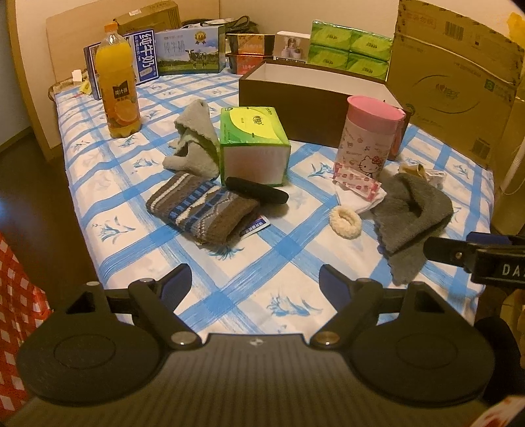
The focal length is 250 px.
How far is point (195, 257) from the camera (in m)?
0.28
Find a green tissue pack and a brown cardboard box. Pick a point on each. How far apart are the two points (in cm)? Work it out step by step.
Green tissue pack: pixel (254, 151), depth ≈ 33.2 cm
Brown cardboard box: pixel (161, 15), depth ≈ 109.3 cm
Difference in the image plane ≈ 127.3 cm
Depth difference = 109.3 − 33.2 = 76.1 cm
Straight-line distance = √(difference in the image plane² + depth difference²) = √(127.3² + 76.1²) = 148.3 cm
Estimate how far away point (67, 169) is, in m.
0.43
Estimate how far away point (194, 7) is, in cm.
134.9
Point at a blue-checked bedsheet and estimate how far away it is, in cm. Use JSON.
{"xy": [259, 285], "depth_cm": 26.1}
